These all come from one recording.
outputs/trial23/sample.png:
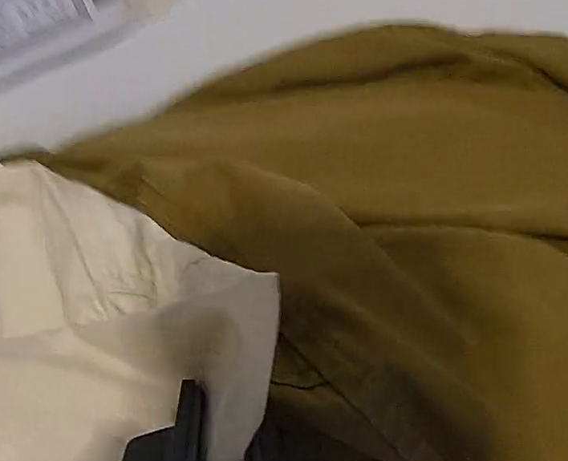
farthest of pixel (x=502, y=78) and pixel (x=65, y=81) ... Pixel (x=65, y=81)
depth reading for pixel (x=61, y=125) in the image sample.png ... 28.6 cm
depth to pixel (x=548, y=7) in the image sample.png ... 22.1 cm
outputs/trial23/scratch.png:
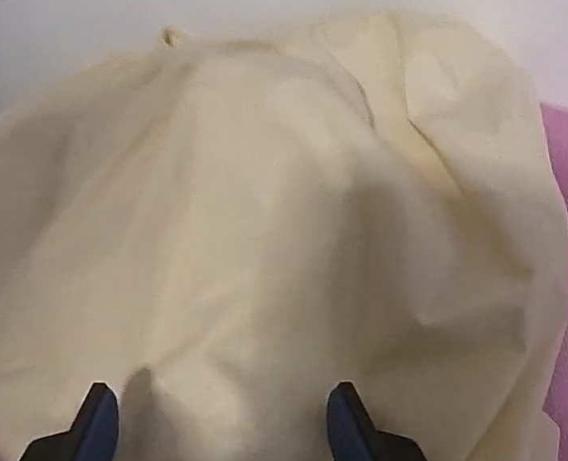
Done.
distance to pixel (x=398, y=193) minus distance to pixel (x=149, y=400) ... 2.5 cm
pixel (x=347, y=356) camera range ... 12.7 cm
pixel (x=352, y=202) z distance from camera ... 14.0 cm
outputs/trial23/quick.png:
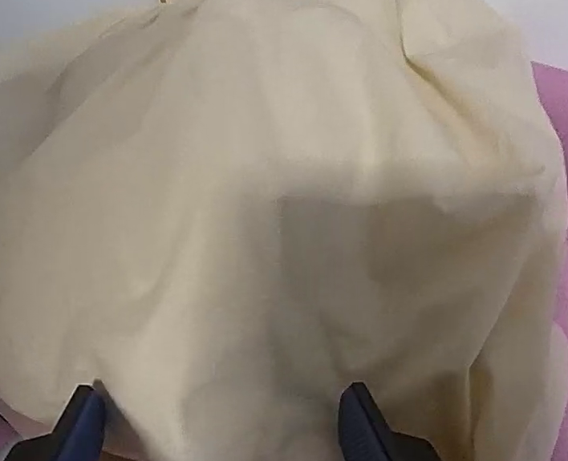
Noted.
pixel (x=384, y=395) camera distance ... 10.9 cm
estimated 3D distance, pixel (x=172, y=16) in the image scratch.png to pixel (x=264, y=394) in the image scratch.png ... 27.3 cm
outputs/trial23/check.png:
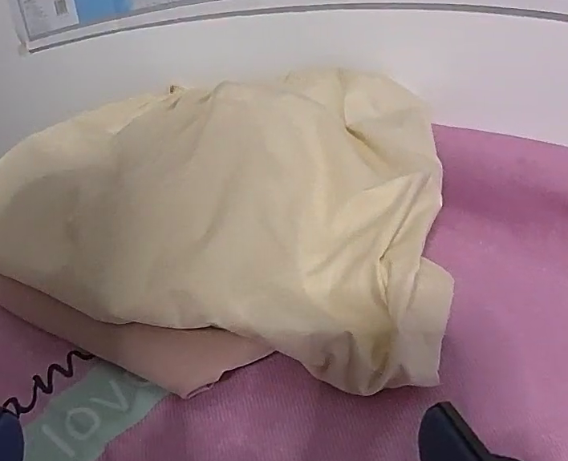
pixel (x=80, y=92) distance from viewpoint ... 49.7 cm
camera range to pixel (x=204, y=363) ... 19.5 cm
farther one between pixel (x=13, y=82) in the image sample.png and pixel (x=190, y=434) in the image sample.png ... Pixel (x=13, y=82) in the image sample.png
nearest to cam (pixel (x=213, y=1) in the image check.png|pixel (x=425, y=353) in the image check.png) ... Pixel (x=425, y=353) in the image check.png
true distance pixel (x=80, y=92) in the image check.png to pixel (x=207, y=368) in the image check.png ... 41.7 cm
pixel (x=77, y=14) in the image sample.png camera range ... 24.3 cm
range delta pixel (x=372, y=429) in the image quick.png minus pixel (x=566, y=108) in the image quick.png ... -11.6 cm
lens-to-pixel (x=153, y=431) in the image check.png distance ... 18.1 cm
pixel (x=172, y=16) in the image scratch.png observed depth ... 30.3 cm
